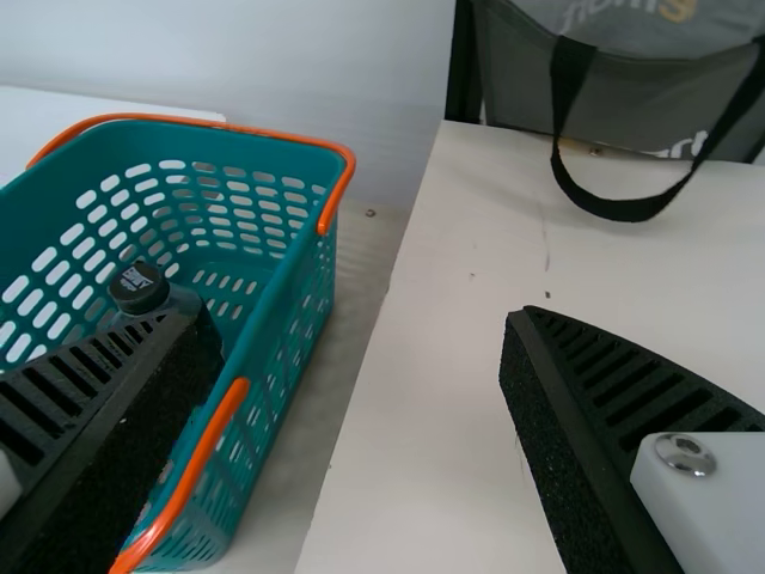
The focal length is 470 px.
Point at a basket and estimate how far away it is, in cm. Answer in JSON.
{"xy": [304, 288], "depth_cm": 37.4}
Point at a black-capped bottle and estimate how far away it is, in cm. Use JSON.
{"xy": [139, 288], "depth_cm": 35.2}
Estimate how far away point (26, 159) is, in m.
0.710
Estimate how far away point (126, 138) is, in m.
0.452
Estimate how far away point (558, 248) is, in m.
0.409
